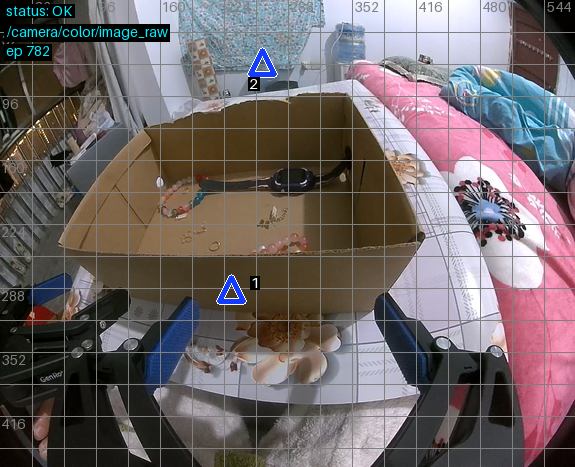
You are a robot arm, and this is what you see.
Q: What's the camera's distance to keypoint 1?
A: 142 millimetres
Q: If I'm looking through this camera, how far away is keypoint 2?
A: 1545 millimetres
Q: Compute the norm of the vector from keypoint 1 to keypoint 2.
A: 2156 millimetres
